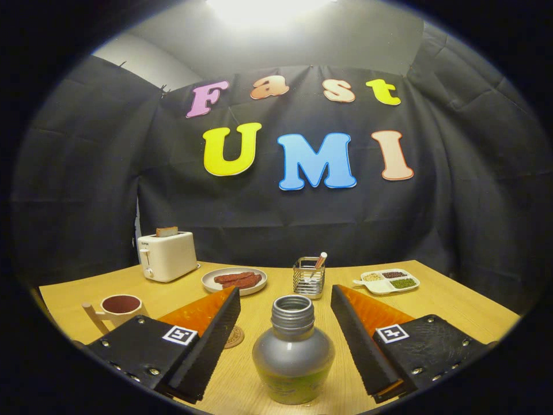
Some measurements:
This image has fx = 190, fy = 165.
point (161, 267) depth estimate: 48.6 cm
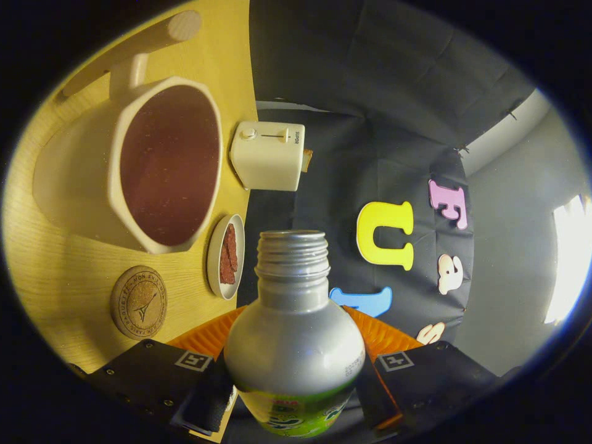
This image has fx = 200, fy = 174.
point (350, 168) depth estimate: 83.2 cm
